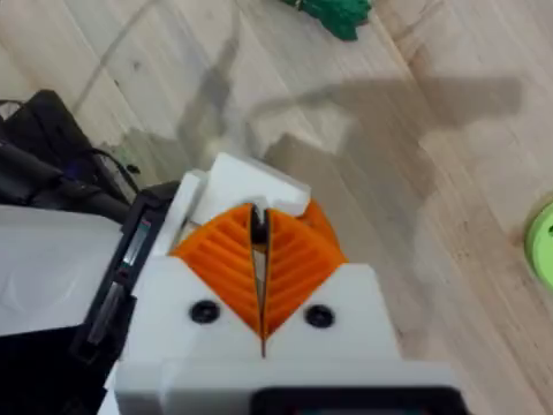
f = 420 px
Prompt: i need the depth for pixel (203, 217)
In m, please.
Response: 0.206 m.

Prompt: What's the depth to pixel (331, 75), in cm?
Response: 35.9 cm.

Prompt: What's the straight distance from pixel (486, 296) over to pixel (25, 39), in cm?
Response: 49.3 cm.

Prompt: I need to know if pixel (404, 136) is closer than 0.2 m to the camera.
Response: No.

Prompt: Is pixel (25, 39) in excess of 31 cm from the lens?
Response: Yes.

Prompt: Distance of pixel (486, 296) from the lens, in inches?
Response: 14.9 in.

